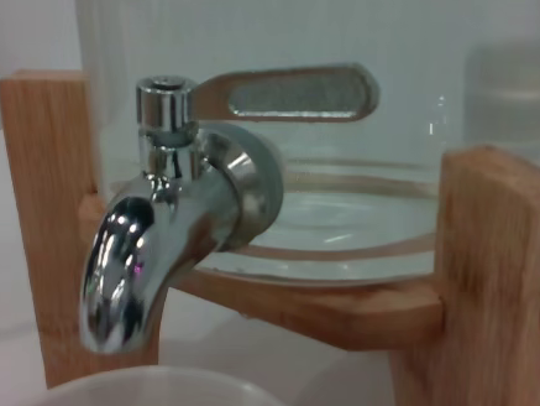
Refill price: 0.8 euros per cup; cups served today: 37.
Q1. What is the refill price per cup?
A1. The refill price is 0.8 euros per cup.

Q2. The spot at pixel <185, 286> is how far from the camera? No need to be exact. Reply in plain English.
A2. From the viewpoint of this photo, the spot at pixel <185, 286> is 22 cm away.

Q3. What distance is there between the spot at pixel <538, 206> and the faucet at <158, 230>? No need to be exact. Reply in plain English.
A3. Measured in 3D, the distance from the spot at pixel <538, 206> to the faucet at <158, 230> is 8 cm.

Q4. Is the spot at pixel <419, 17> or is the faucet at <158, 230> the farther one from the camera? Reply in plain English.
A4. When the spot at pixel <419, 17> and the faucet at <158, 230> are compared by camera distance, the farther is the spot at pixel <419, 17>.

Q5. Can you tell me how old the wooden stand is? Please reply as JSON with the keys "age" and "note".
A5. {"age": null, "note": "The photo doesn't show how old the wooden stand is."}

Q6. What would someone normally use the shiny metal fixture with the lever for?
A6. Dispensing a drink or other liquid

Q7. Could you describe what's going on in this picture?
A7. A shiny metal tap with a lever handle is attached to a clear container held in a wooden stand. The rim of a pale, rounded item shows below the spout, and the background is plain and light.

